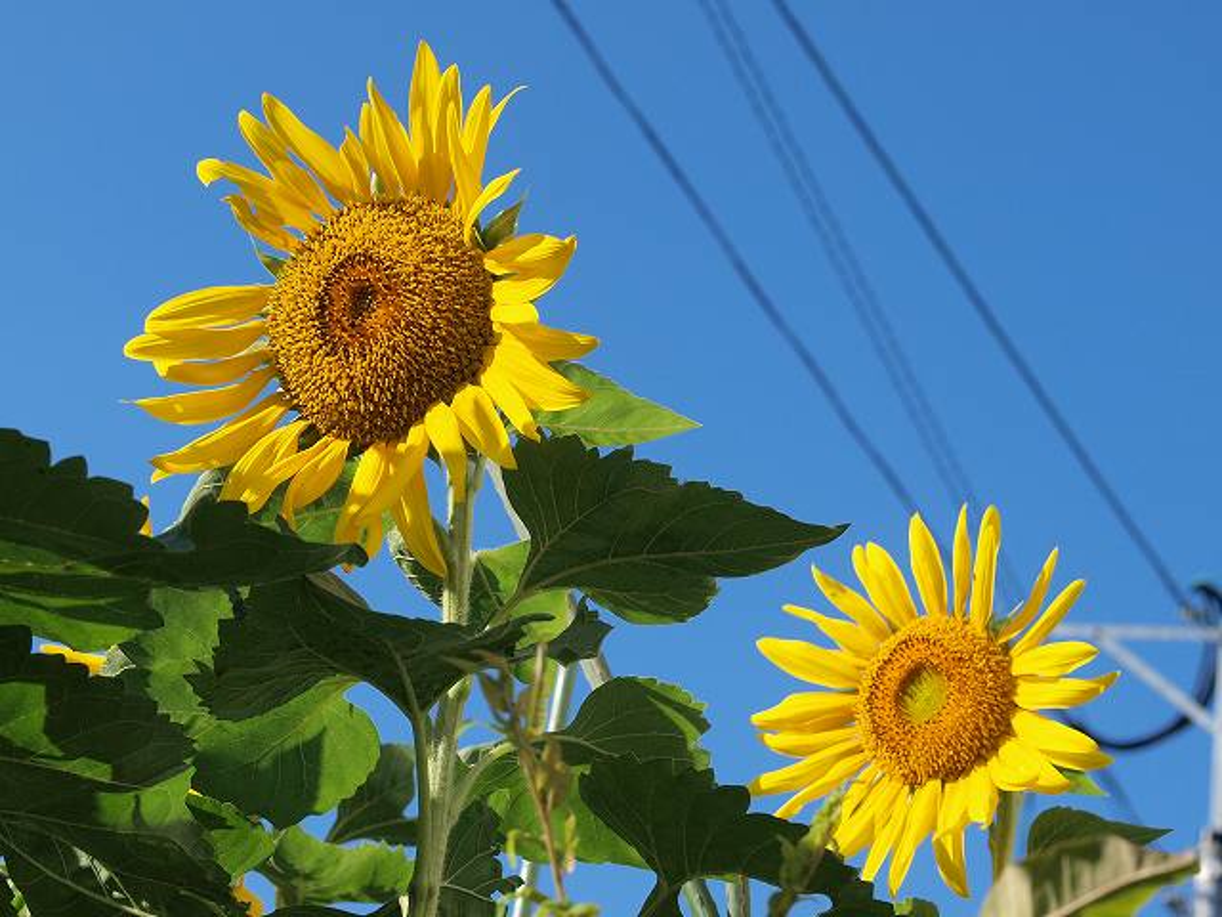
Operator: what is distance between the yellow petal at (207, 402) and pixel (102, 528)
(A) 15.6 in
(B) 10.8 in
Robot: (B) 10.8 in
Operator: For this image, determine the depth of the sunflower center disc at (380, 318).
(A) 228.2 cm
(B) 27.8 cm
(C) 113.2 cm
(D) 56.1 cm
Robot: (C) 113.2 cm
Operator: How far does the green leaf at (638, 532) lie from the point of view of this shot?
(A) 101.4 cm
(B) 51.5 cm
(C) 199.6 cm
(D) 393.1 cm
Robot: (A) 101.4 cm
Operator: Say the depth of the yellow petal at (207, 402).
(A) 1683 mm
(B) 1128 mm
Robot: (B) 1128 mm
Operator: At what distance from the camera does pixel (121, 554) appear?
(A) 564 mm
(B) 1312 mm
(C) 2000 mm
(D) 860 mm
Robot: (D) 860 mm
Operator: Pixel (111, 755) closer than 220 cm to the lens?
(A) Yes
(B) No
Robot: (A) Yes
